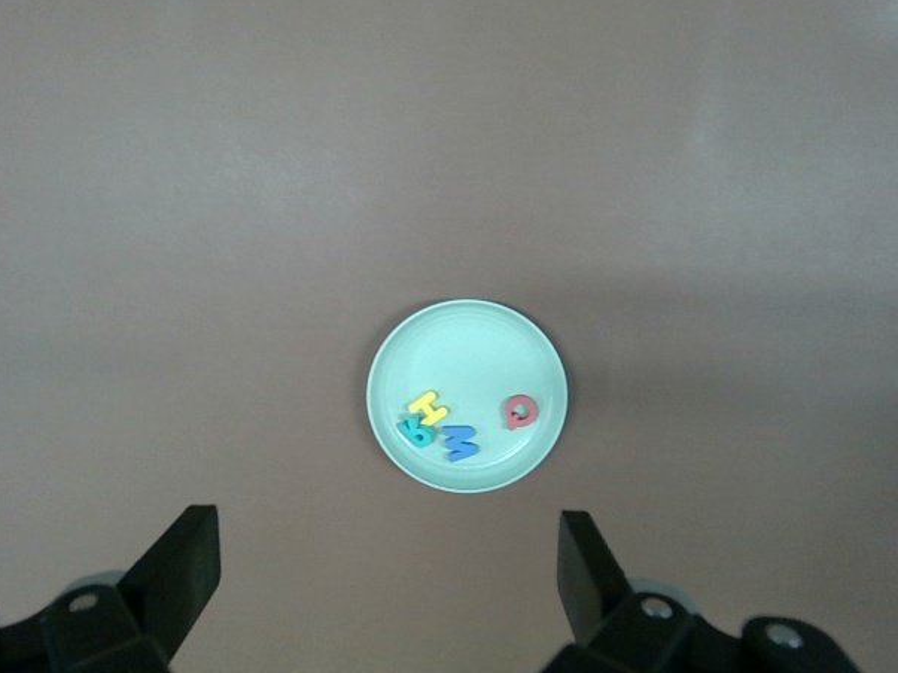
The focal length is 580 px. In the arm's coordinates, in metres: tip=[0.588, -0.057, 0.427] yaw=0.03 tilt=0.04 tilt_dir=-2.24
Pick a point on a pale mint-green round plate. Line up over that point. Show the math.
Pale mint-green round plate: pixel (475, 353)
Going straight down, the gripper lands at: (426, 333)
Gap right in the picture ≈ 0.049 m
Gap up in the picture ≈ -0.021 m
Picture right, in the arm's axes = (cos(yaw), sin(yaw)) = (cos(0.03), sin(0.03)) = (1.000, 0.030)
Picture up, in the arm's axes = (-sin(yaw), cos(yaw)) = (-0.030, 1.000)
Move = gap right * picture right + gap up * picture up = 0.049 * (1.000, 0.030) + (-0.021) * (-0.030, 1.000) = (0.050, -0.020) m
Target = tip + move = (0.588, -0.057) + (0.050, -0.020) = (0.638, -0.077) m
Distance to move = sqrt(0.050^2 + (-0.020)^2) = 0.054 m
Already lined up (within 0.02 m)? 0.054 >= 0.02, so no
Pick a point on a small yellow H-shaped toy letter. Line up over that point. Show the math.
Small yellow H-shaped toy letter: pixel (423, 405)
Going straight down, the gripper lands at: (426, 333)
Gap right in the picture ≈ -0.004 m
Gap up in the picture ≈ -0.075 m
Picture right, in the arm's axes = (cos(yaw), sin(yaw)) = (cos(0.03), sin(0.03)) = (1.000, 0.030)
Picture up, in the arm's axes = (-sin(yaw), cos(yaw)) = (-0.030, 1.000)
Move = gap right * picture right + gap up * picture up = -0.004 * (1.000, 0.030) + (-0.075) * (-0.030, 1.000) = (-0.002, -0.075) m
Target = tip + move = (0.588, -0.057) + (-0.002, -0.075) = (0.586, -0.132) m
Distance to move = sqrt((-0.002)^2 + (-0.075)^2) = 0.075 m
Already lined up (within 0.02 m)? 0.075 >= 0.02, so no
